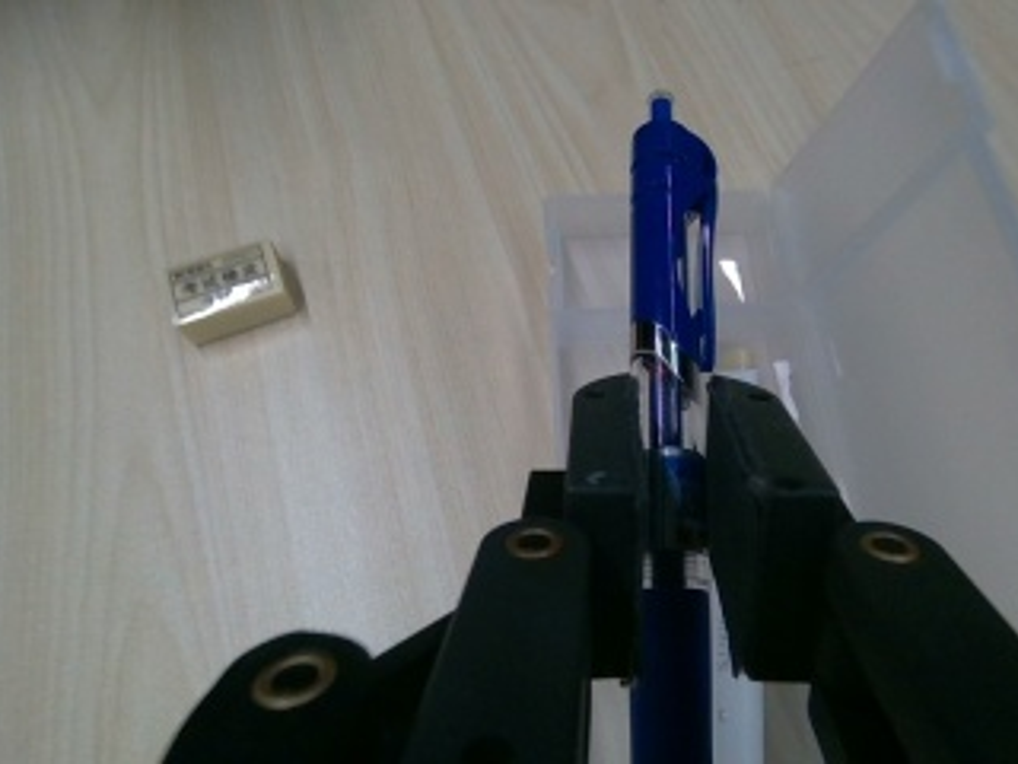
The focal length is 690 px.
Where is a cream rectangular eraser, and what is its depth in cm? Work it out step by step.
Location: (233, 291)
Opposite edges: (175, 310), (287, 273)
Span in pixels = sqrt((287 - 175)^2 + (310 - 273)^2) = 118 px
True span ≈ 3.3 cm
Distance = focal length * true span / span in pixels = 690 * 3.3 / 118 = 19.3 cm
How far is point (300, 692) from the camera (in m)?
0.06
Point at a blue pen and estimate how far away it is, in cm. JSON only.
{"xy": [672, 170], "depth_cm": 10.7}
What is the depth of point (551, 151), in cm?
25.0
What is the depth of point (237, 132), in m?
0.25
